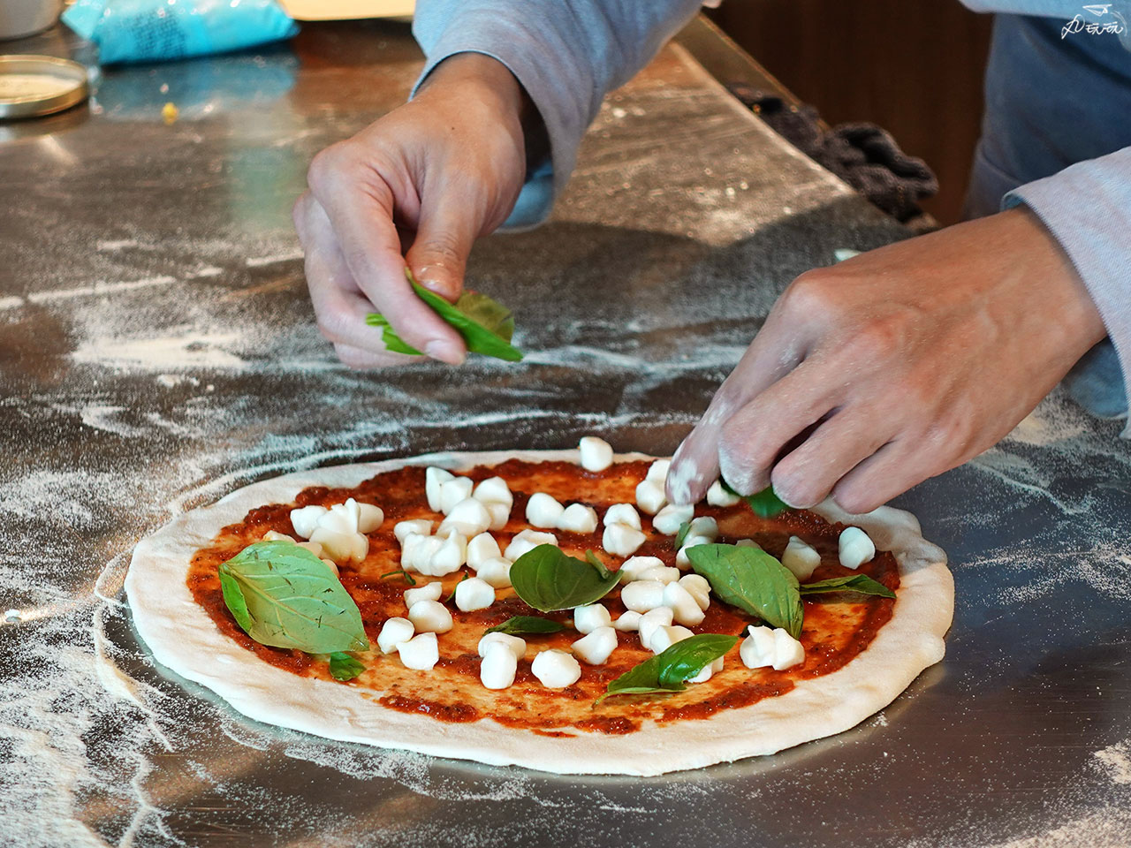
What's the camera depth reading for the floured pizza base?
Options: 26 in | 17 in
26 in
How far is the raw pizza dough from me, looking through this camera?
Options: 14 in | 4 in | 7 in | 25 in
25 in
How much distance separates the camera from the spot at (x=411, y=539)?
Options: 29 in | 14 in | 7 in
29 in
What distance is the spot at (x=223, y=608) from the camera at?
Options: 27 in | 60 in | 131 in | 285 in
27 in
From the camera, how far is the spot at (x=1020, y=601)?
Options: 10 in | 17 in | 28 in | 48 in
28 in
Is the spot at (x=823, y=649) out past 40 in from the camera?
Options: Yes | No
No
